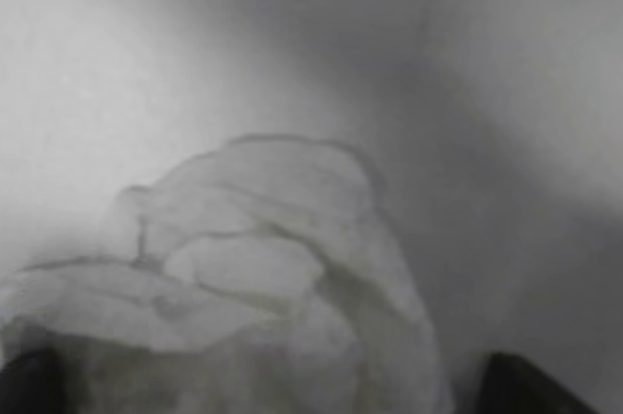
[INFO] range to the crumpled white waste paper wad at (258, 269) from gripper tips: 28 millimeters.
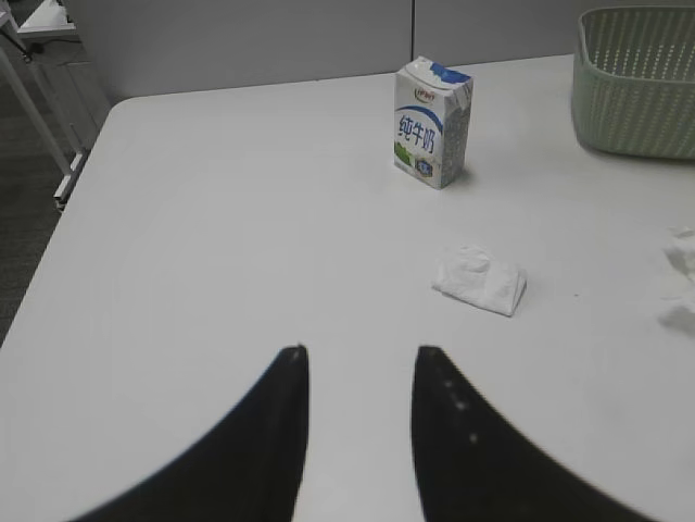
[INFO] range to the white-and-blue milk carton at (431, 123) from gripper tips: 376 millimeters.
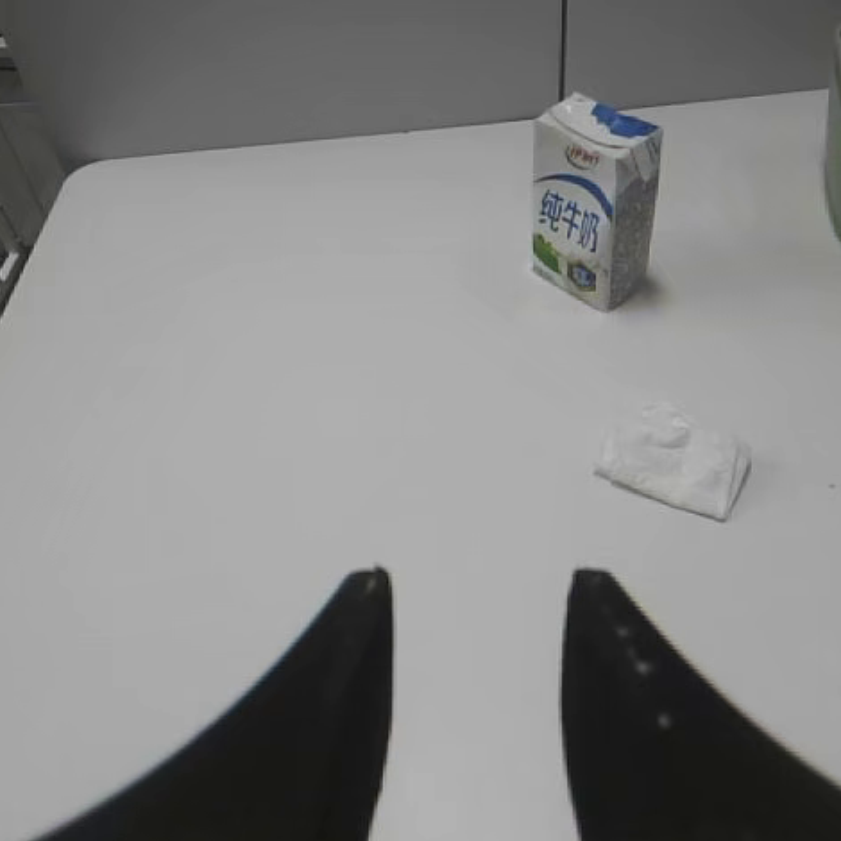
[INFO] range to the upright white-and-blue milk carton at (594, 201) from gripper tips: 375 millimeters.
